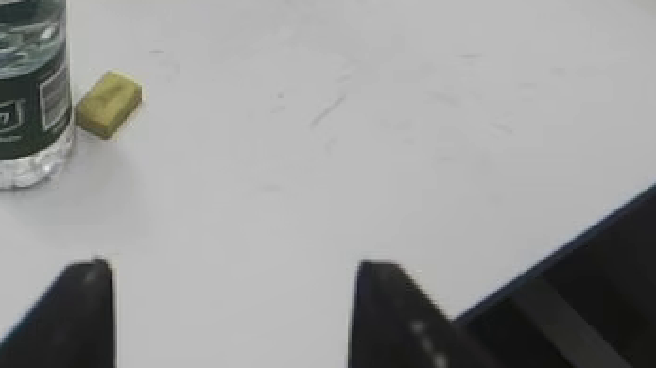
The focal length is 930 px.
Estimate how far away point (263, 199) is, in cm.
43.7
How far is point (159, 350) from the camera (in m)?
0.381
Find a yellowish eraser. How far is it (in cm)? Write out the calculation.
Position in the image: (116, 95)
Edge pixels: (86, 130), (129, 79)
Span in the image = √((129 − 86)² + (130 − 79)²) = 67 px
Real span ≈ 3.3 cm
Distance = focal length × real span / span in the image = 930 × 3.3 / 67 = 45.8 cm
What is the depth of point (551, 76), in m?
0.505
